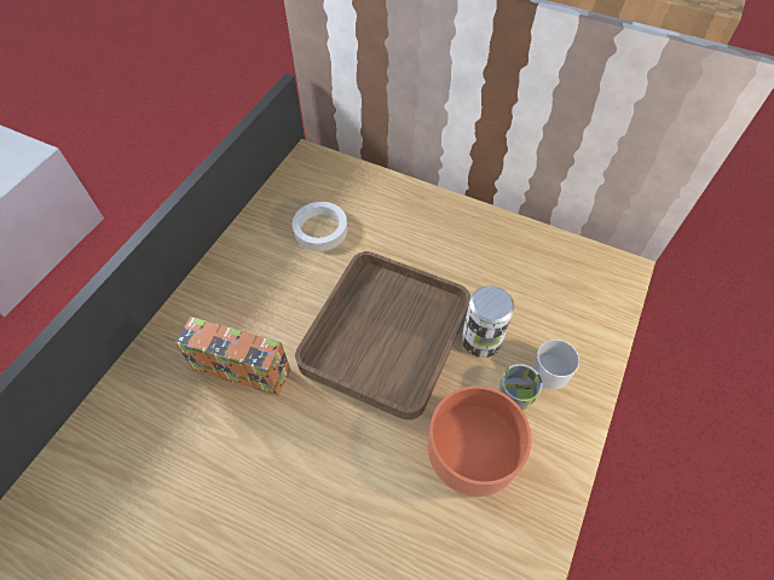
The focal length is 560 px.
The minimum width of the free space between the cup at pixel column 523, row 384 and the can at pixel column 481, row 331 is 41 mm.
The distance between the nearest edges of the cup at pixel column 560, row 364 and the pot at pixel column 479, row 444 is 79 mm.
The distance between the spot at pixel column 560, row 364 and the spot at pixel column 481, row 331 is 161 mm.
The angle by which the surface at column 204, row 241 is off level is 90 deg.
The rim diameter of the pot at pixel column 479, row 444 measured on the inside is 132 mm.
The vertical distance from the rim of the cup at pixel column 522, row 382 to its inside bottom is 40 mm.
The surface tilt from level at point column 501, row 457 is 0 deg.
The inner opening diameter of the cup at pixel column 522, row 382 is 55 mm.
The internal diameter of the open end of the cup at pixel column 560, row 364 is 61 mm.
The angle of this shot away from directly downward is 33 deg.
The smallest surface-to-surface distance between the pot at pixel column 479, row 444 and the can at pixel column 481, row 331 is 79 mm.
